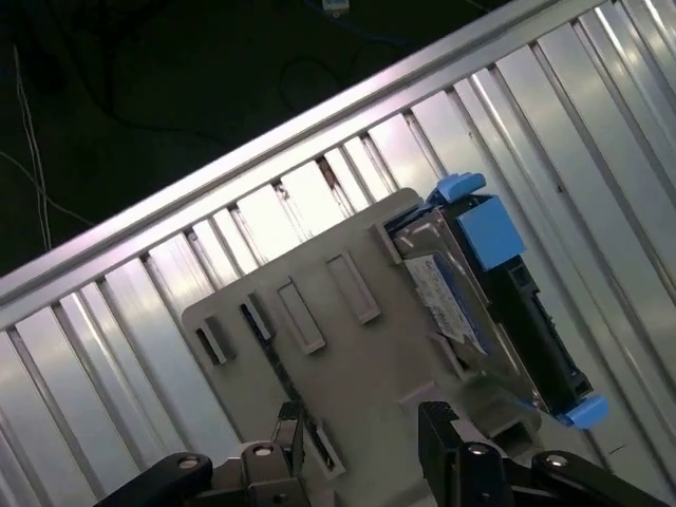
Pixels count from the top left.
I'd like the distance from the camera to the tray at (350,358). Measure in cm. Roughly is fine. Digits only.
32
From this vantage point, how far off is point (319,116), in cm? Roughly is fine. Digits only.
34
Is the disk at (474,305) at a shallower depth than point (64,205)?
Yes
depth check: point (230,58) vs point (169,300), which is farther
point (230,58)
Depth comparison between point (85,135) and point (63,280): which is farther?
point (85,135)
From this vantage point, how far off is point (338,47), in cm? Roughly is fine. Digits only.
117
